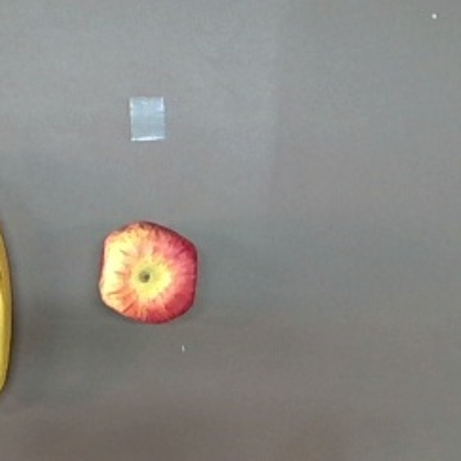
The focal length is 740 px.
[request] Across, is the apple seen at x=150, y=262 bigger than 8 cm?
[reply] no
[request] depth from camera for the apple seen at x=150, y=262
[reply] approximately 47.6 cm
